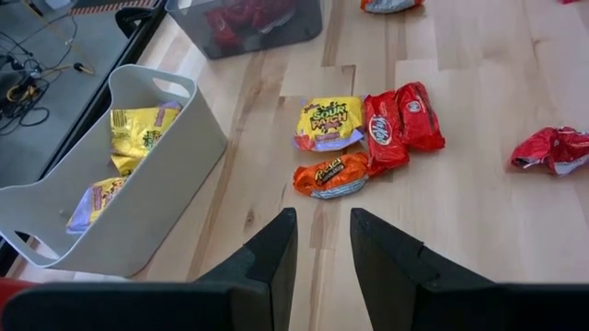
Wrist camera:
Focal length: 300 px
Which side of the frame, left or right, would you cut away to lose the red candy at (424,139) while keeping the yellow packet at (332,119)?

right

If the image were flipped only top to bottom, which side of the yellow packet at (332,119) would the red candy at (424,139) be on, right or left?

right

